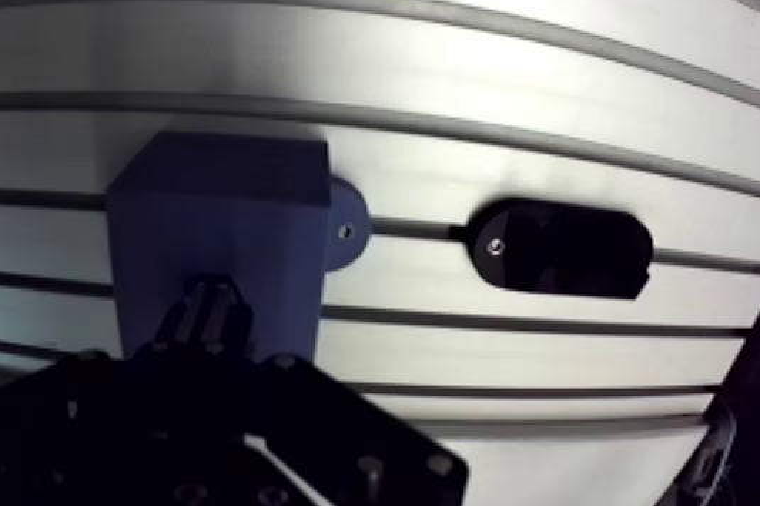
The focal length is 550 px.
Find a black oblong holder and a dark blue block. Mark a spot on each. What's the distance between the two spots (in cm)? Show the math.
Black oblong holder: pixel (559, 248), depth: about 22.8 cm
Dark blue block: pixel (220, 198), depth: about 17.0 cm
Difference in the image plane: about 14.1 cm
Depth difference = 22.8 - 17.0 = 5.8 cm
Distance = sqrt(difference in the image plane^2 + depth difference^2) = sqrt(14.1^2 + 5.8^2) = 15.2 cm
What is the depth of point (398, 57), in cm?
21.3
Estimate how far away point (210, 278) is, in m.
0.18
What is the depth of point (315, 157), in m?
0.21
